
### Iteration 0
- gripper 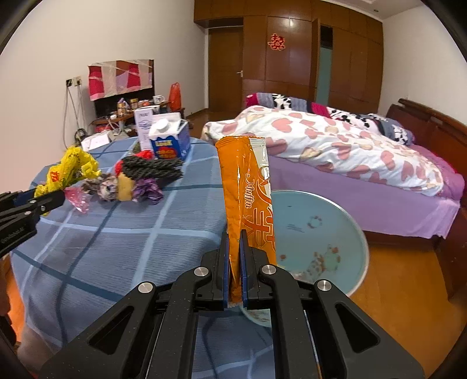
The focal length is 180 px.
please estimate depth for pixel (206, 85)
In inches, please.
140.9
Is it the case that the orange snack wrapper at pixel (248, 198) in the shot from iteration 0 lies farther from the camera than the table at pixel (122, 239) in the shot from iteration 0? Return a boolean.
False

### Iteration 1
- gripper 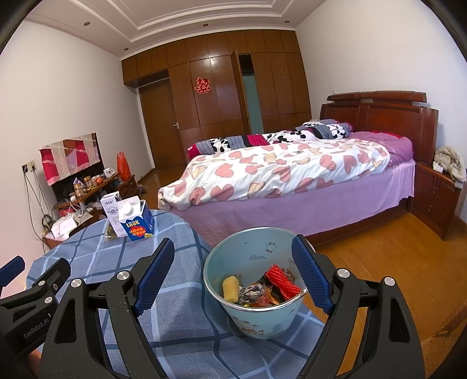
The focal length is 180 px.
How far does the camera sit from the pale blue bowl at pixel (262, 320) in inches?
9.8
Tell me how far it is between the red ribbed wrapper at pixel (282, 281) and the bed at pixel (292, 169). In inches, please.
24.9
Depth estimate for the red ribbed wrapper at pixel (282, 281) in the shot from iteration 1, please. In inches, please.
14.4

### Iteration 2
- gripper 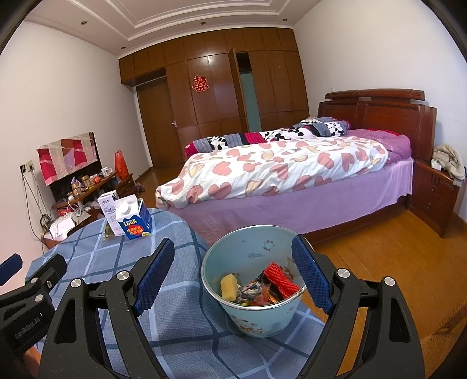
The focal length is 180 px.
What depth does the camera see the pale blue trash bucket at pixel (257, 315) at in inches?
9.4
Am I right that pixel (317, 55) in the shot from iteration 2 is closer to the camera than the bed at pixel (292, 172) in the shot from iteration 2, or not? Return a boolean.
False
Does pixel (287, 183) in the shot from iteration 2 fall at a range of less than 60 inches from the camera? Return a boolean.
True
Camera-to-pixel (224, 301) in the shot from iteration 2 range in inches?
9.4
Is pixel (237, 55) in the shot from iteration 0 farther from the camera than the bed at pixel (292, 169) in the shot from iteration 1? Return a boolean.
True
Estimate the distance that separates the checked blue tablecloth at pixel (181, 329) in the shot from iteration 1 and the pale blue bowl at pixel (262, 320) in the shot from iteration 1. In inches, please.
5.4
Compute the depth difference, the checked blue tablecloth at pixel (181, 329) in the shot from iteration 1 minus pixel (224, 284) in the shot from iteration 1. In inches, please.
-6.1
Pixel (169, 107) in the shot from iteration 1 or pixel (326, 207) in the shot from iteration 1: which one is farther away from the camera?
pixel (169, 107) in the shot from iteration 1
